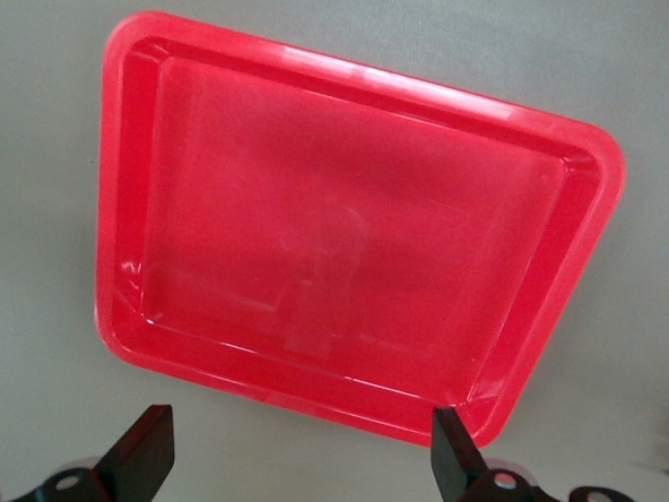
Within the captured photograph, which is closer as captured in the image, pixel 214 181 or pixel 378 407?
pixel 214 181

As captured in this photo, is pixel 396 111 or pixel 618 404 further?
pixel 618 404

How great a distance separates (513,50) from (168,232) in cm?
27.5

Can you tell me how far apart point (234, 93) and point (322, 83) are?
2.57 inches

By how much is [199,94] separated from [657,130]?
0.994ft

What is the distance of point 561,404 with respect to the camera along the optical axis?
36.2 centimetres

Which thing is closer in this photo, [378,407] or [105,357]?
[378,407]

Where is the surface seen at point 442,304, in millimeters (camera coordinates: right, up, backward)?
(83, -41, -339)

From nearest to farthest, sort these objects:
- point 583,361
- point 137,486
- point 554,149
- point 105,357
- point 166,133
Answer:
point 137,486
point 554,149
point 166,133
point 583,361
point 105,357

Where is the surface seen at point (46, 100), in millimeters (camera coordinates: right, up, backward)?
(-210, 110, -315)

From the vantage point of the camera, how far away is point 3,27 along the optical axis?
0.299 meters

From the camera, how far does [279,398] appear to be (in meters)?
0.353

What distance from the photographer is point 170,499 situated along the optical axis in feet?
1.487

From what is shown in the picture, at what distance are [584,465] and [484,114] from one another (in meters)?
0.321

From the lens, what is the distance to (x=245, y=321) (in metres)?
0.363

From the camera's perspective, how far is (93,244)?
0.354 meters

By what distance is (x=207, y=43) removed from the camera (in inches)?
10.35

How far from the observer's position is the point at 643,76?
10.62 inches

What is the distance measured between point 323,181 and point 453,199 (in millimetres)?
93

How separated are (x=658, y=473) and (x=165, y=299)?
44.5 centimetres

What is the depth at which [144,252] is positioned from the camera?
34.7 centimetres

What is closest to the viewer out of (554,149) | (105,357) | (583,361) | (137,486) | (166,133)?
(137,486)

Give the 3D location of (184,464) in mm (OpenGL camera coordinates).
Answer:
(-149, -212, -432)
